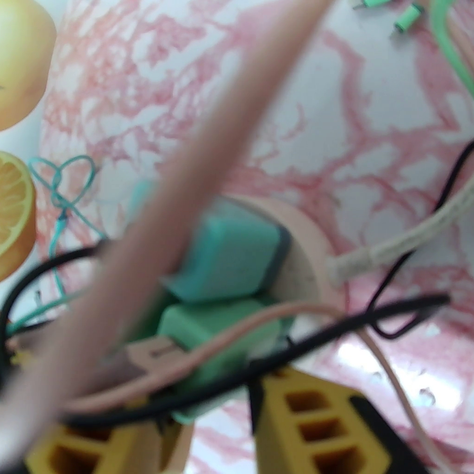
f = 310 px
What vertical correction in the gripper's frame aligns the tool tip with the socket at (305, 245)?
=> Up: 2.5cm.
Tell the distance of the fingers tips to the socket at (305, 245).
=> 5.9cm.
